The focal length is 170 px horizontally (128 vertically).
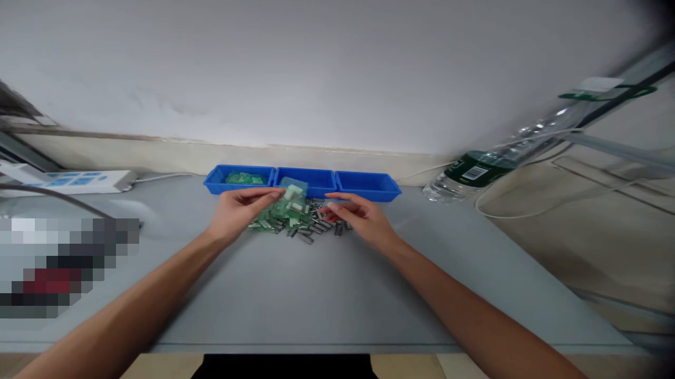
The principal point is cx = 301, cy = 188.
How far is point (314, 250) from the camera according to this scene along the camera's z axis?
30.2 centimetres

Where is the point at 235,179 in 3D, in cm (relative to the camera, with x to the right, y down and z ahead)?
(-16.1, -2.8, 40.7)

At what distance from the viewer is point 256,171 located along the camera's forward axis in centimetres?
43.5

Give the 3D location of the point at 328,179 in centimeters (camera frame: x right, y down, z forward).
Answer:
(7.2, -3.1, 43.6)

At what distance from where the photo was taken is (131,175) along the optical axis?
1.323 ft

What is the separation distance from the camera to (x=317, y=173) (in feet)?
1.448

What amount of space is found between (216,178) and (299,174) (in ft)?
0.680

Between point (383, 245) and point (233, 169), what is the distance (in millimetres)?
390

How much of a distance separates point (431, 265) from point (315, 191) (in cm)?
26.0

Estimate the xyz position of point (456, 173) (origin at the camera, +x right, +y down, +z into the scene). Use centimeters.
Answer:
(34.7, -4.4, 37.1)

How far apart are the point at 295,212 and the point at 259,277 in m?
0.152

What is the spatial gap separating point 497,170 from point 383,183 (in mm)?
206

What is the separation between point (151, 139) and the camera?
0.376m

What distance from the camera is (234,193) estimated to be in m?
0.252

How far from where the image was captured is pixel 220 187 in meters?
0.378

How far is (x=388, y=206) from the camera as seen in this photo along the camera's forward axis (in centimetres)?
48.0

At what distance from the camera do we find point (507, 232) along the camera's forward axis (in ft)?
1.626
